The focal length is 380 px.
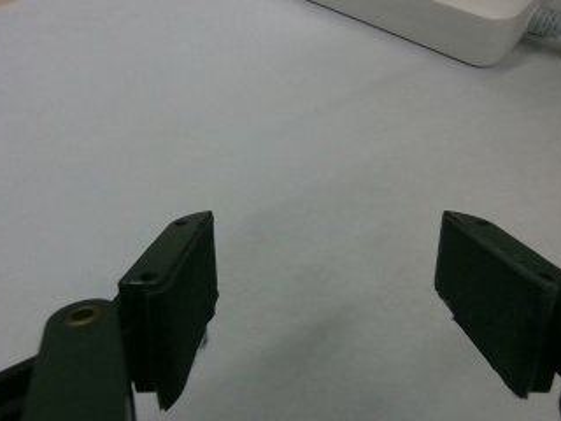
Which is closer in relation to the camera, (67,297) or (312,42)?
(67,297)

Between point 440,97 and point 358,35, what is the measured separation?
0.074 meters

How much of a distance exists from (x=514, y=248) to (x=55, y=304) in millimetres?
164

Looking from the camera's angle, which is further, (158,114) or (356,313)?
(158,114)

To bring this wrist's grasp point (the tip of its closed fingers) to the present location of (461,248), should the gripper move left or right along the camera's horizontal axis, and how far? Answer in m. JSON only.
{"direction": "right", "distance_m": 0.027}

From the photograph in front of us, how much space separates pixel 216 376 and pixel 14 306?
0.092 meters

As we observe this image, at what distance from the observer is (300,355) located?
132 mm

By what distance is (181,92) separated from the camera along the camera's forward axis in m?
0.226

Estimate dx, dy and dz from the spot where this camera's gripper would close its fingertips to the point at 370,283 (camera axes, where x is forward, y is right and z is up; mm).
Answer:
(32, 20, -21)

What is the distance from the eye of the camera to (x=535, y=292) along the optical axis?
65mm

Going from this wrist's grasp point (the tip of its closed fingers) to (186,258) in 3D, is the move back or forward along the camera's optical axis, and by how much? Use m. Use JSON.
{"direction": "back", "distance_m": 0.036}

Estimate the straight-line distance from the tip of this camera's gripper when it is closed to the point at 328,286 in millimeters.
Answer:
40

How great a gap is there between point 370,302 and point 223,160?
99 mm

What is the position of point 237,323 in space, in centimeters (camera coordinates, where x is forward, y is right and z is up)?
(14.2, -1.6, -4.2)

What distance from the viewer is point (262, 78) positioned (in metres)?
0.224

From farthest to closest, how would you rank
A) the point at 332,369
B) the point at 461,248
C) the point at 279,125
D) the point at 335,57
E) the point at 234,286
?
1. the point at 335,57
2. the point at 279,125
3. the point at 234,286
4. the point at 332,369
5. the point at 461,248

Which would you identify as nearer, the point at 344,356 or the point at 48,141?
the point at 344,356

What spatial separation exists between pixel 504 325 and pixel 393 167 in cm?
10.9

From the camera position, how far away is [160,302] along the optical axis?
0.066 metres

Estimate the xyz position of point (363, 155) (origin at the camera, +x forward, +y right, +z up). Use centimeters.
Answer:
(18.0, 4.0, 2.6)

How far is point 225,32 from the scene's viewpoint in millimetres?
257

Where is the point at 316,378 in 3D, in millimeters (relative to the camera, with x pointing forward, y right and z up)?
(128, 12, -57)

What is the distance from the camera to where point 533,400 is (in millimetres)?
97

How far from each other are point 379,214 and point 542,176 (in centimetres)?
7.5

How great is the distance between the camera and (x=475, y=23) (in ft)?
0.615

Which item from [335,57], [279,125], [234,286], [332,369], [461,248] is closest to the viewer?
[461,248]

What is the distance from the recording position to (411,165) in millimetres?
173
